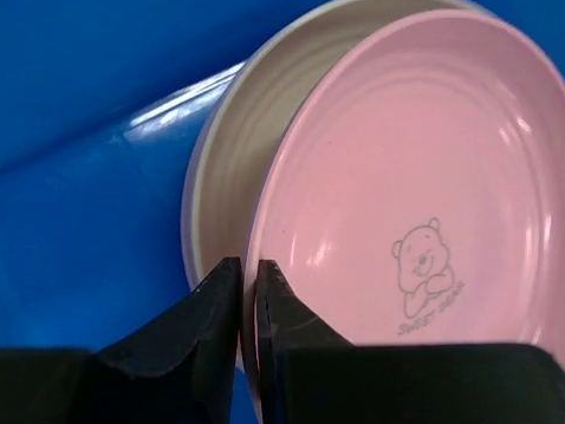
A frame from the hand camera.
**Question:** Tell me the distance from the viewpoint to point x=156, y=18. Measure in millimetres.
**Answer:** 174 mm

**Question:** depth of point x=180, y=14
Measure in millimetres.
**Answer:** 181 mm

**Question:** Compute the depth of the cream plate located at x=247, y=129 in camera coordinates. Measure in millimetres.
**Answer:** 189 mm

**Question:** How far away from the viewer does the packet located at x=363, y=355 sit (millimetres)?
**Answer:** not visible

